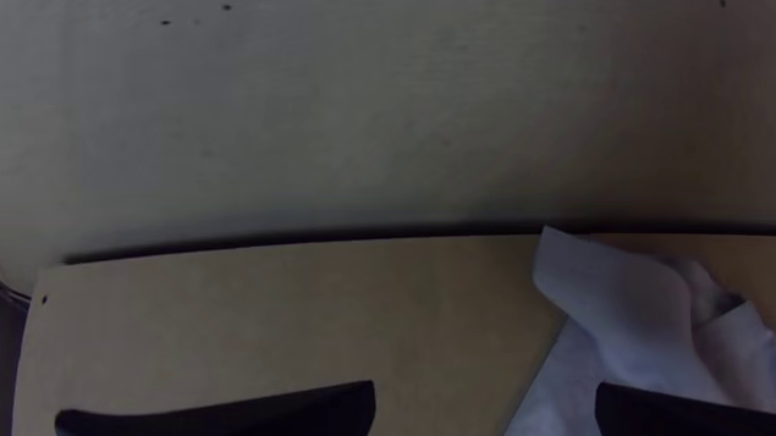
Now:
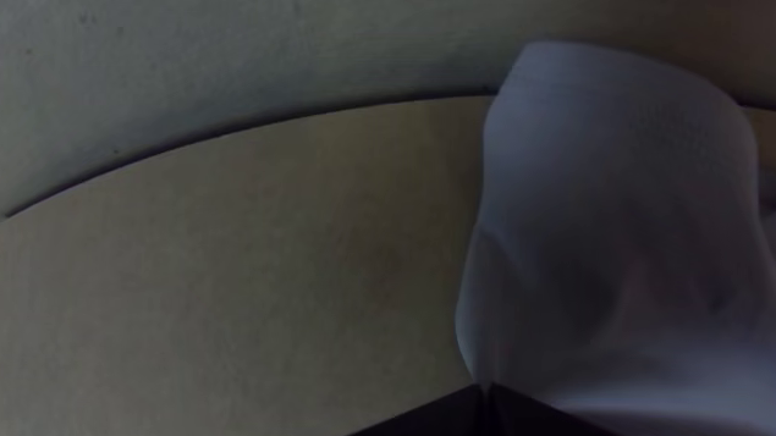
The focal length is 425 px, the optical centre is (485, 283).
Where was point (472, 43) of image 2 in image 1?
[472, 195]
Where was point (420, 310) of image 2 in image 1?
[427, 392]
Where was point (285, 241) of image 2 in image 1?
[333, 337]
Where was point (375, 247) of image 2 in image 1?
[398, 347]
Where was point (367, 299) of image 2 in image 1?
[391, 383]
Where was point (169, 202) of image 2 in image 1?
[238, 292]
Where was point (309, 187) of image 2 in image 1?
[351, 299]
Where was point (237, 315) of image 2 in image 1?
[296, 385]
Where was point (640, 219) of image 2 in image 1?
[582, 335]
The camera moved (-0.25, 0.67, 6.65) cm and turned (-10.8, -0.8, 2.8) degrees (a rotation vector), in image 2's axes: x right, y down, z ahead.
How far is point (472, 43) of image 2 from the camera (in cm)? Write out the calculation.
Same point in image 1: (472, 195)
Lens distortion: too large to triangulate
Estimated depth ≈ 15.2 cm
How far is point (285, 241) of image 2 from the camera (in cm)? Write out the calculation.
Same point in image 1: (333, 337)
Lens distortion: too large to triangulate
Estimated depth ≈ 13.4 cm
